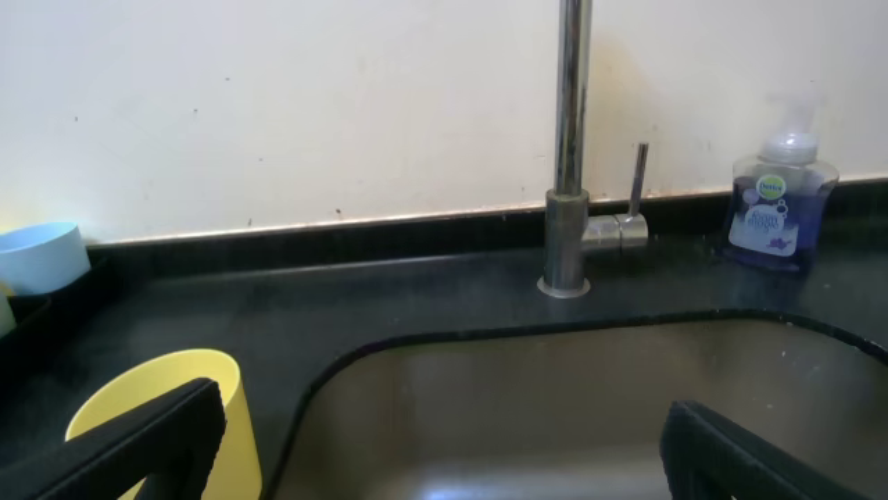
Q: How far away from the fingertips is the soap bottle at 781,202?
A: 43.3 centimetres
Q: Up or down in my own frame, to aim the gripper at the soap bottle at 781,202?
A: down
